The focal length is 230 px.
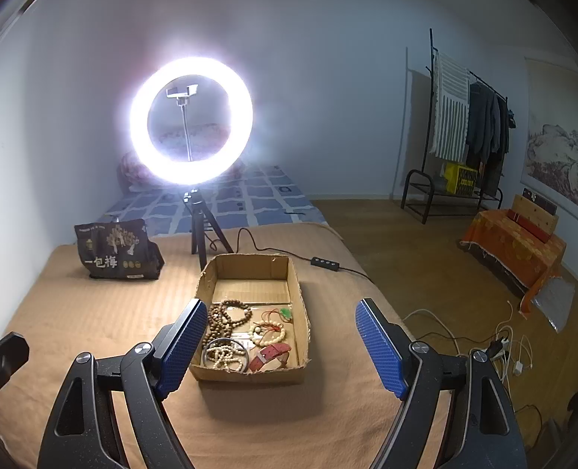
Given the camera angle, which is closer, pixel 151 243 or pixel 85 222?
pixel 151 243

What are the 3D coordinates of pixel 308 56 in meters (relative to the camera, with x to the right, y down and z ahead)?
(0.155, -1.325, 1.328)

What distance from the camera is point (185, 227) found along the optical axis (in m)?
0.732

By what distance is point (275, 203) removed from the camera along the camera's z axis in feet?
3.133

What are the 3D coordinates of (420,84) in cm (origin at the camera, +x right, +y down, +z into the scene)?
(125.8, -143.3, 157.1)

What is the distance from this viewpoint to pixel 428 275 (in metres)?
1.060

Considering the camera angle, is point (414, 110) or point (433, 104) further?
point (414, 110)

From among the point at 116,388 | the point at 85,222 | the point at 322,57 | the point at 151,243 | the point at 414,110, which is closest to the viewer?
the point at 116,388

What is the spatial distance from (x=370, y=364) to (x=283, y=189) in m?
0.952

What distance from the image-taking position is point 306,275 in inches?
20.46

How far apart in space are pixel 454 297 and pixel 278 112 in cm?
162.3

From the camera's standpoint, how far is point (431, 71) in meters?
1.197

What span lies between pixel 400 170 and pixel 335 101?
2.996ft

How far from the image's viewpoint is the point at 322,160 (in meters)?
1.780

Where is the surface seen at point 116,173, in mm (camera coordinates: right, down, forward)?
(-950, -344, 972)

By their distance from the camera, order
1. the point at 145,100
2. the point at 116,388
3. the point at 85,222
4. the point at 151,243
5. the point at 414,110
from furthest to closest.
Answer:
the point at 414,110
the point at 85,222
the point at 151,243
the point at 145,100
the point at 116,388

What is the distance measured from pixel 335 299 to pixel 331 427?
263mm

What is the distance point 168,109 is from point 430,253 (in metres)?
1.967

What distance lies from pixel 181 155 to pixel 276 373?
422 mm

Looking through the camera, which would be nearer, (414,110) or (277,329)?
(277,329)

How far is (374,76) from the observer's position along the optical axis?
1.483 meters

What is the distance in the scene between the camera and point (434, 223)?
1642mm

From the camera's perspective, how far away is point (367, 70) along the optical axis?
1.444 meters
